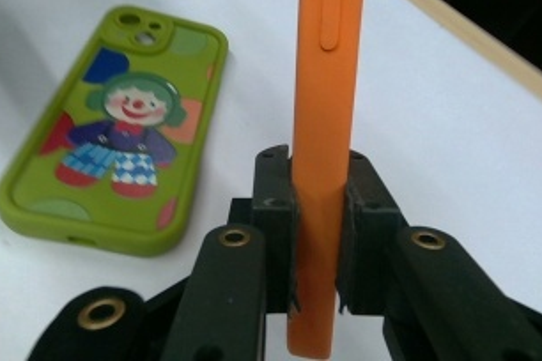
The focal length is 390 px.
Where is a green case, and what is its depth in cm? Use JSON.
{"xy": [98, 186], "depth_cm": 16.2}
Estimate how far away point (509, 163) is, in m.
0.254
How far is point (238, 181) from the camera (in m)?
0.194
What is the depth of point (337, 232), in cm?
8.5
